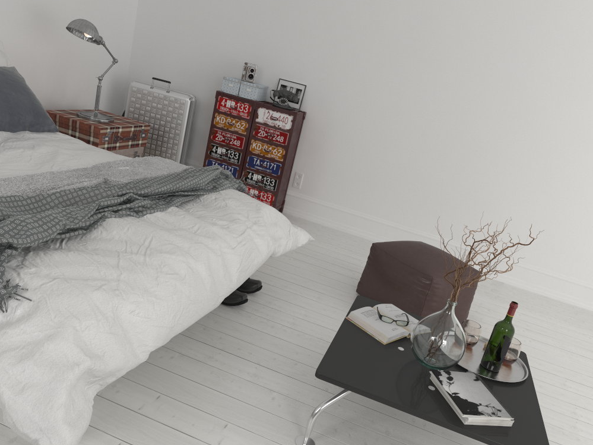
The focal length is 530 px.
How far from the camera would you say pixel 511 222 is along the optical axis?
432 cm

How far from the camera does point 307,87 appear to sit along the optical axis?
4.59 metres

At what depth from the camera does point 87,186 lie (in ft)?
7.78

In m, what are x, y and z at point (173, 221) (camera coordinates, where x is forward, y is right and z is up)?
(2.39, -0.56, 0.01)

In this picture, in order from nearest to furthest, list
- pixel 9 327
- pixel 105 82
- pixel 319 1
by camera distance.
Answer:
1. pixel 9 327
2. pixel 319 1
3. pixel 105 82

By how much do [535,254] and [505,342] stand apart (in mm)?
2475

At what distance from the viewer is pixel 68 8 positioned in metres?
4.11

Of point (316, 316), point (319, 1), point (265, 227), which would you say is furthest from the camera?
point (319, 1)

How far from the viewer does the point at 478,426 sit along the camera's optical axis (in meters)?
1.77

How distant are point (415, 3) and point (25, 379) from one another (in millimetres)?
3931

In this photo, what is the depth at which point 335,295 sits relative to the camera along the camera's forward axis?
3332mm

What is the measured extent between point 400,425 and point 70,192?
5.50 feet

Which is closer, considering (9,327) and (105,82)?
(9,327)

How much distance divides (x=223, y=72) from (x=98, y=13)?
1132 mm

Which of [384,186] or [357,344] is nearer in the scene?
[357,344]

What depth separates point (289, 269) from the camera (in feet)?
11.7

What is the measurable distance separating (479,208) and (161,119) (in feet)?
9.46

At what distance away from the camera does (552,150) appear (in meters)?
4.12

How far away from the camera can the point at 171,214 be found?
2.44 meters

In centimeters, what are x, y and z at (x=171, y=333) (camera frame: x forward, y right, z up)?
(186, -44, -39)

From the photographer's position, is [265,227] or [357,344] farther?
[265,227]

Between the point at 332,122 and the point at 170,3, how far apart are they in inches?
72.9

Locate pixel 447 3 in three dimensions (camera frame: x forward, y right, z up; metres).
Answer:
(4.13, 1.18, 1.71)
